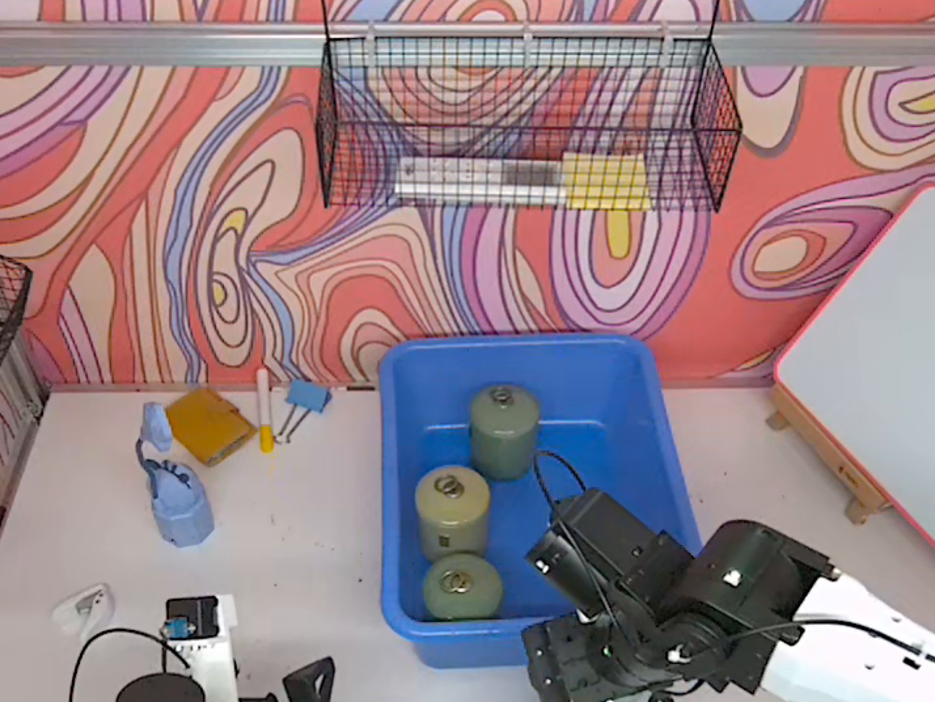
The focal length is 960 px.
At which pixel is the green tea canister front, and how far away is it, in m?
(455, 583), 0.925 m
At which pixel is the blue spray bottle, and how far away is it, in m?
(178, 506), 1.023 m
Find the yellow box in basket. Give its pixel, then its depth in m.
(592, 180), 0.836 m
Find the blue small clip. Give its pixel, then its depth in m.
(305, 397), 1.218 m
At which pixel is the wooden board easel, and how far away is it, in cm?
(861, 491), 106.7 cm
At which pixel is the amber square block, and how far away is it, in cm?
(211, 426), 116.8 cm
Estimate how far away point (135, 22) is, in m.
0.908
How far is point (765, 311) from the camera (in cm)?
117.4
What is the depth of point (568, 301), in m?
1.177
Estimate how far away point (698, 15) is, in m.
0.921
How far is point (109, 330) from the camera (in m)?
1.201
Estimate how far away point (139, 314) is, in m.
1.182
